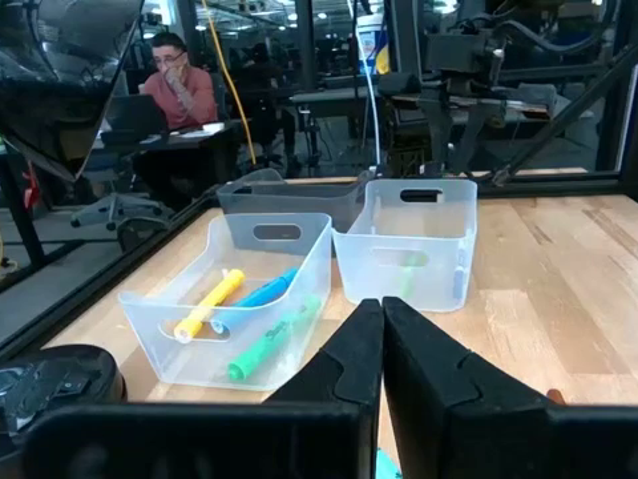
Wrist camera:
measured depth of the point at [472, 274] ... 0.473 metres
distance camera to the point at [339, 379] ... 0.064 metres
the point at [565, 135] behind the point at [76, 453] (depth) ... 0.679 metres
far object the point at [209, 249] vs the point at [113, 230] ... the point at [113, 230]
